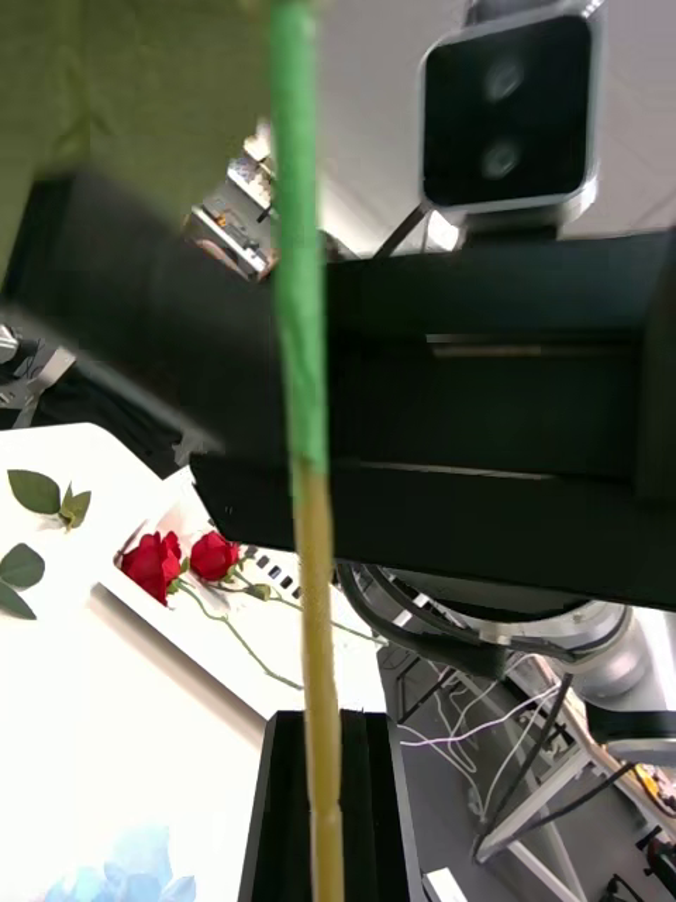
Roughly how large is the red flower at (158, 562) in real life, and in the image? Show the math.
Real size ≈ 7.0 cm
Edges: (140, 585), (177, 540)
Size in the image = √((177 - 140)² + (585 - 540)²) = 58 px
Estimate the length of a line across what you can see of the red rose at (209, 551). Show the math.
Real size ≈ 5.9 cm
Edges: (198, 540), (228, 570)
Size in the image = √((228 - 198)² + (570 - 540)²) = 42 px
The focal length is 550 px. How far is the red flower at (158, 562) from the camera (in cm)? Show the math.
Depth = focal length × real size / size in the image = 550 × 7.0 / 58 = 66.4 cm
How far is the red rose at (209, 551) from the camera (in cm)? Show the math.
Depth = focal length × real size / size in the image = 550 × 5.9 / 42 = 77.3 cm
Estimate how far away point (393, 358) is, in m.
0.102
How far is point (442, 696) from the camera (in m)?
3.568
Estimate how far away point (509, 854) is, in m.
2.560
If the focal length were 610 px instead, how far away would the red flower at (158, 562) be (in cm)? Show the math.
Depth = focal length × real size / size in the image = 610 × 7.0 / 58 = 73.6 cm
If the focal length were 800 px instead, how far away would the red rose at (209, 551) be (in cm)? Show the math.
Depth = focal length × real size / size in the image = 800 × 5.9 / 42 = 112.4 cm
